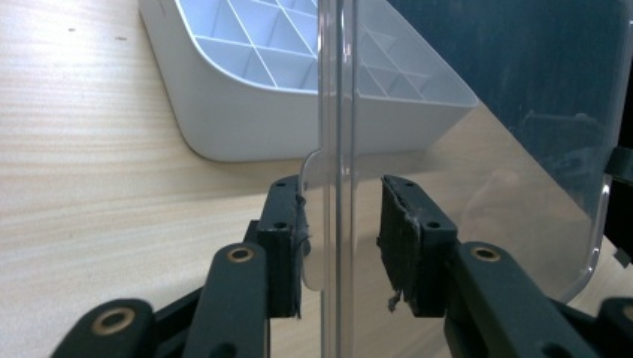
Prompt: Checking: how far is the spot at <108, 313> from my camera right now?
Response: 0.054 metres.

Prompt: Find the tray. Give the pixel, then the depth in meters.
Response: <247, 127>, 0.211 metres

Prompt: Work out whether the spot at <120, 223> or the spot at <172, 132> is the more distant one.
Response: The spot at <172, 132>.

